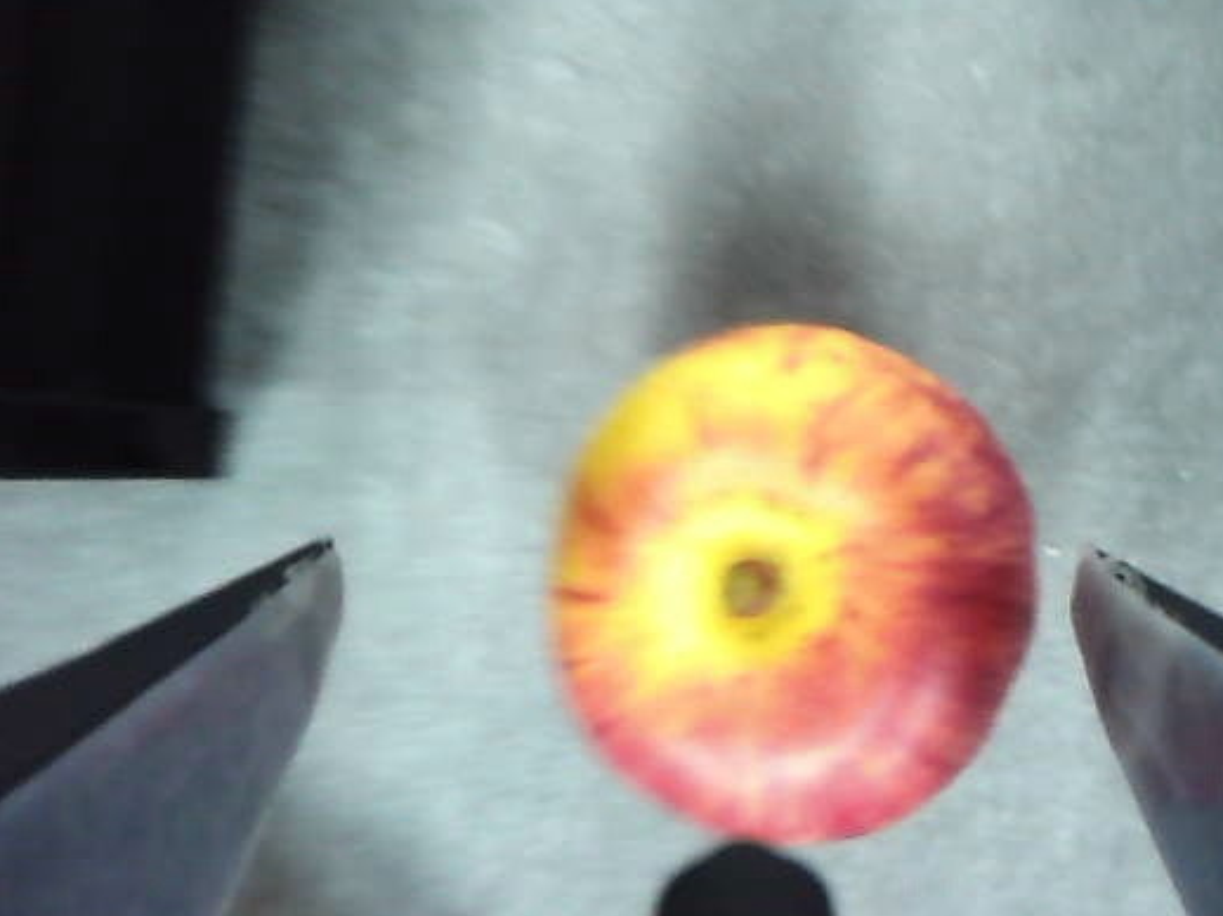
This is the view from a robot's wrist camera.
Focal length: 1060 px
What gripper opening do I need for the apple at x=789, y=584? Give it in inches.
2.6 in.
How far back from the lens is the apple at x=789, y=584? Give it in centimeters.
13.9 cm.
